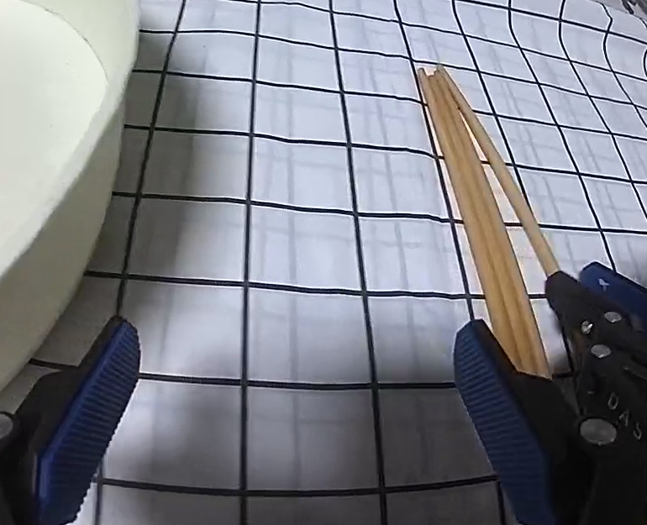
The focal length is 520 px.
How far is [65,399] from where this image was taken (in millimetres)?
83

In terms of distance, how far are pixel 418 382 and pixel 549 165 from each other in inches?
6.14

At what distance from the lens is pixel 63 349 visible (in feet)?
0.545

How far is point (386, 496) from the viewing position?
0.545 ft

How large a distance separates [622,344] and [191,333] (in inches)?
5.99

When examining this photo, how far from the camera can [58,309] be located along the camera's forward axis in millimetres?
151

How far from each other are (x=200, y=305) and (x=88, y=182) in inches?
2.95

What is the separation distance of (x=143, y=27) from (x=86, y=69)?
7.5 cm

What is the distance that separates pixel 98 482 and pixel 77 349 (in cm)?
4.9

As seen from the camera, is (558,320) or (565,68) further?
(565,68)

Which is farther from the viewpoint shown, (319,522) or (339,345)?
(339,345)

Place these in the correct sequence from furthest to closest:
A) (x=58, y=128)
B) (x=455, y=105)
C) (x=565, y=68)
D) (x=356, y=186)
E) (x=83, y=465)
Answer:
1. (x=565, y=68)
2. (x=455, y=105)
3. (x=356, y=186)
4. (x=58, y=128)
5. (x=83, y=465)

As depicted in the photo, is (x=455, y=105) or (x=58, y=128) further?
(x=455, y=105)

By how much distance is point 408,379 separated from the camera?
0.190m

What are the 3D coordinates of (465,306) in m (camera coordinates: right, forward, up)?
(0.060, 0.212, -0.019)

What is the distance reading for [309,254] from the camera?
0.687 ft

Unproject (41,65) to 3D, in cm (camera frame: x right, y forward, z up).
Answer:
(-13.1, 20.0, 8.8)

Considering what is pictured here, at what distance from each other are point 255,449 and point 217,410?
19mm

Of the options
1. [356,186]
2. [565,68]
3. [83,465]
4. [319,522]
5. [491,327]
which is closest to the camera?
[83,465]

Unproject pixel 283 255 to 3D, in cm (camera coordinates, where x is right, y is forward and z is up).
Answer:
(-1.6, 20.6, 0.3)

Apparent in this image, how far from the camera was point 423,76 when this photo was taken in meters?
0.277

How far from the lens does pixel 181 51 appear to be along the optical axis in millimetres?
253

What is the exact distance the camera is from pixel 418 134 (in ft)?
0.842
